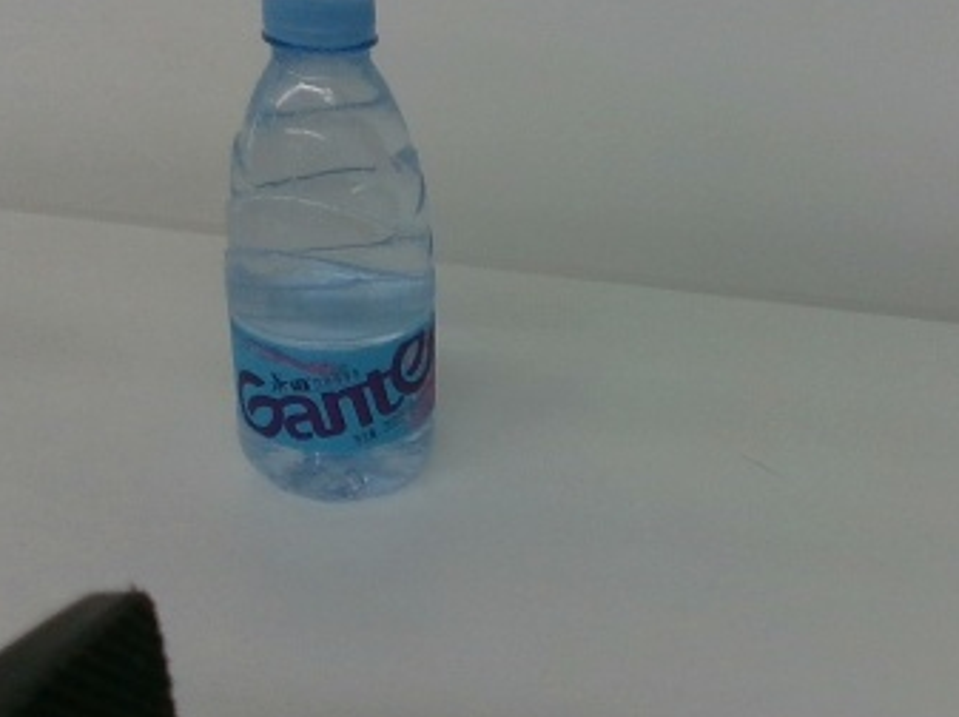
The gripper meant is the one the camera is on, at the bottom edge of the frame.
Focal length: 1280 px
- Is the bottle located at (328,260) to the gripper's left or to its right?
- Should be left.
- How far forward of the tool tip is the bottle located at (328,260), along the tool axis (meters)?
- Around 0.27m to go.
